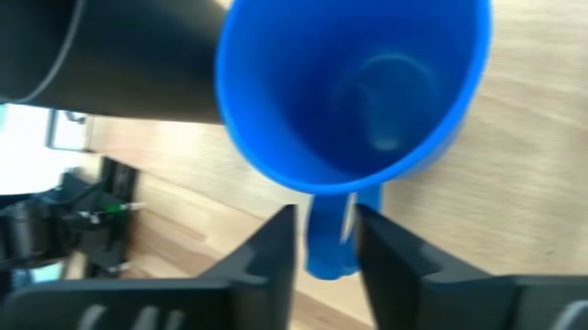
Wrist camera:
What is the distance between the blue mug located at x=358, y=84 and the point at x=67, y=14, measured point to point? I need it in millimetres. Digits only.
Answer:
141
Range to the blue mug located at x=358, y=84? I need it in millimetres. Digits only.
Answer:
155
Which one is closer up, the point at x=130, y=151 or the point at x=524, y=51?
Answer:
point at x=524, y=51
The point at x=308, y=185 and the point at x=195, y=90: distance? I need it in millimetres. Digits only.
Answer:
84
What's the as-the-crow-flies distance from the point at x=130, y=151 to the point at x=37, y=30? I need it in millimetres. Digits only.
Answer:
160
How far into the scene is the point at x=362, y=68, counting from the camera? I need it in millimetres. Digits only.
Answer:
152
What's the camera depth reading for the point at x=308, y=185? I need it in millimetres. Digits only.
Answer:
82
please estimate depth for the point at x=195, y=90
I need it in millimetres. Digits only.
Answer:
137
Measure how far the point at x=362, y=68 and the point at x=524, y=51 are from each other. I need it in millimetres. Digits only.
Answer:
76
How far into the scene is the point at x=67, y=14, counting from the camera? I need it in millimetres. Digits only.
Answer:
135
